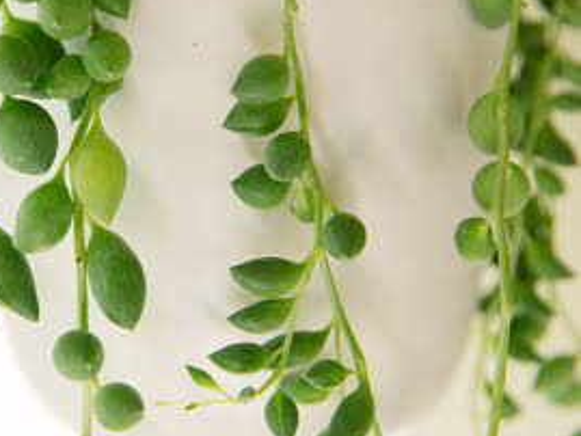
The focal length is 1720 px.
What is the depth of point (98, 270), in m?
0.340
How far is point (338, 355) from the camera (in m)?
0.353
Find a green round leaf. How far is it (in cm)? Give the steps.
Position in the image: (115, 277)
Endpoints: (100, 227), (132, 327)
Size in the image = √((132 − 100)² + (327 − 227)²) = 105 px
True size ≈ 2.1 cm
Depth = focal length × true size ÷ size in the image = 1720 × 2.1 ÷ 105 = 34.4 cm
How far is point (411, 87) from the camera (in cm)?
35.9
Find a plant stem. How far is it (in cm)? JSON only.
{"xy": [500, 357], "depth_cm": 35.4}
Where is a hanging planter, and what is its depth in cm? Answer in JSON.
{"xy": [348, 78], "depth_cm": 35.5}
